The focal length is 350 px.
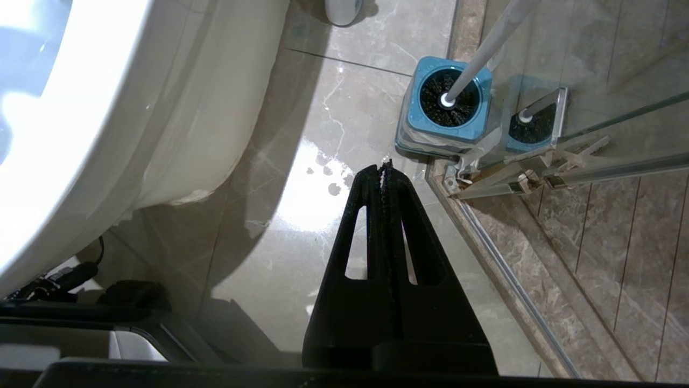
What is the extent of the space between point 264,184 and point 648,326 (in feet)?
2.25

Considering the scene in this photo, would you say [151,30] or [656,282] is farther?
[656,282]

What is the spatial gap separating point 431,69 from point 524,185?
20.3 centimetres

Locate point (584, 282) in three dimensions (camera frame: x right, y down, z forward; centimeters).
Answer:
(39.9, 14.7, 57.0)

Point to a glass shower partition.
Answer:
(608, 70)

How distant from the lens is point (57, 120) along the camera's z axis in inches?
8.34

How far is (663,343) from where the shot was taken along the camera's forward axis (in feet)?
1.82

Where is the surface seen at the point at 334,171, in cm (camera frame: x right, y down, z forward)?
(-2.1, -4.0, 61.7)

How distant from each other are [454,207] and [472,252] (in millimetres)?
89

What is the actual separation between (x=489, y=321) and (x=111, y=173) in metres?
0.57

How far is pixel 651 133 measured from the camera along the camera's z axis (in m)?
0.21

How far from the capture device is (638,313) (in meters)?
0.56

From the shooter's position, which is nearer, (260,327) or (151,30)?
(151,30)

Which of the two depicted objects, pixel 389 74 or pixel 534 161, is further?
pixel 389 74

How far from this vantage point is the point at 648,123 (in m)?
0.21

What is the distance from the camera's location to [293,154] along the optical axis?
0.62 m

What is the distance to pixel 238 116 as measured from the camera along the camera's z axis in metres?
0.56

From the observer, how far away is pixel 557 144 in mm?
293
